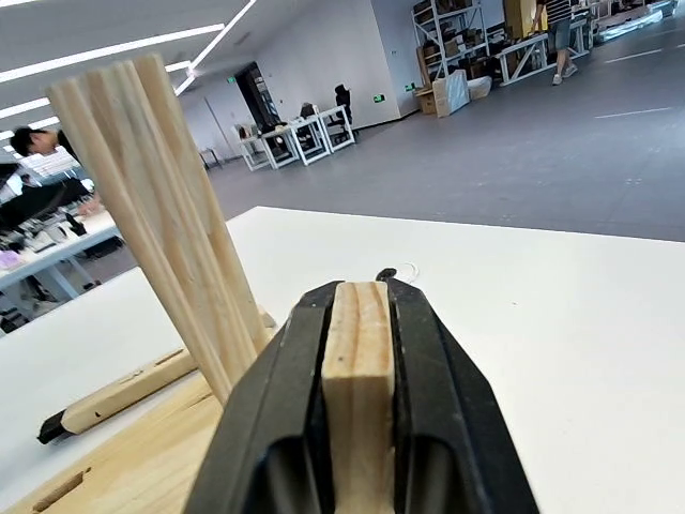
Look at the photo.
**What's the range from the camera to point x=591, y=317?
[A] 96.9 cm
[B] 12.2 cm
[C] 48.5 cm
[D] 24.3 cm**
[D]

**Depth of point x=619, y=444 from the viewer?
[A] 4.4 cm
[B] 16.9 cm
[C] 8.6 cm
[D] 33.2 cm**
[B]

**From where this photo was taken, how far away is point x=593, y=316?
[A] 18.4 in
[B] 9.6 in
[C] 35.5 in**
[B]

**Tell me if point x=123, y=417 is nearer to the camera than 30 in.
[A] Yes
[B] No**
[A]

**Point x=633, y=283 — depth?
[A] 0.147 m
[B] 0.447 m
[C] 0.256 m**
[C]

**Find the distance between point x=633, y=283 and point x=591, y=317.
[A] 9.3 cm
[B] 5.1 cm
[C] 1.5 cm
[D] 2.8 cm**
[B]

